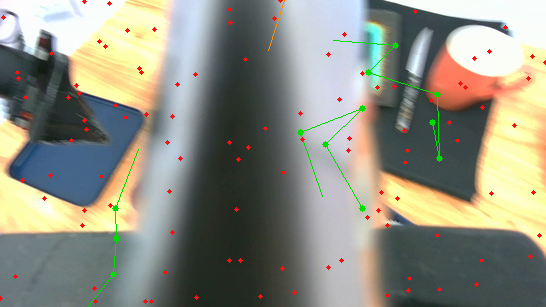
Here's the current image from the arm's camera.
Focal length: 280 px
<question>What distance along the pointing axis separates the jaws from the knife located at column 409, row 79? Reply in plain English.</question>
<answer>To be level with the knife located at column 409, row 79, the gripper must still advance 31.2 centimeters.</answer>
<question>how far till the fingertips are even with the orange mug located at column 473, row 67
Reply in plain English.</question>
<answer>Counting only the direction the gripper points, the orange mug located at column 473, row 67 is ahead of the jaw tips by 23.4 centimeters.</answer>
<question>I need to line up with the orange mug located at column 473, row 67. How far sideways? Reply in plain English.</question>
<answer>To be in line with the orange mug located at column 473, row 67, the fingertips should slide 26.9 centimeters right.</answer>
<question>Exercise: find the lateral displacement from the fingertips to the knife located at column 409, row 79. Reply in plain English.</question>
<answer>The lateral move that lines the hand up with the knife located at column 409, row 79 is 24.0 centimeters right.</answer>
